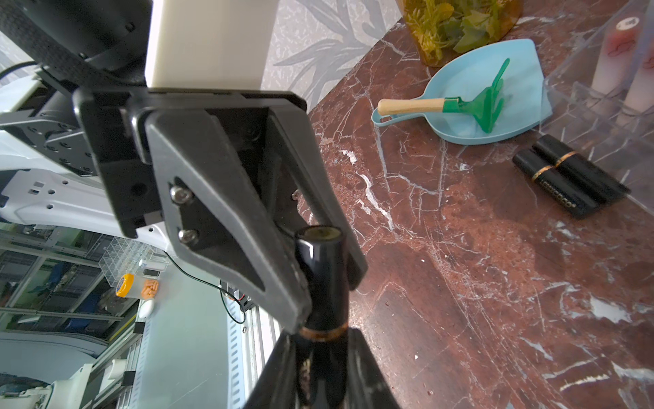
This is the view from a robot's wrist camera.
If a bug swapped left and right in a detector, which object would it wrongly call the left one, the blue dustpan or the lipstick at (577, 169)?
the lipstick
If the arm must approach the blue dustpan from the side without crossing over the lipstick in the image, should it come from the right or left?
left
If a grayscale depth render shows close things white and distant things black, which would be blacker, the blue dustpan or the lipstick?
the blue dustpan
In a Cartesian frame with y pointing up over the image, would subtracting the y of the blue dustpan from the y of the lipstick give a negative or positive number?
negative
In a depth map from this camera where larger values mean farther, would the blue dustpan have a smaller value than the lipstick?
no
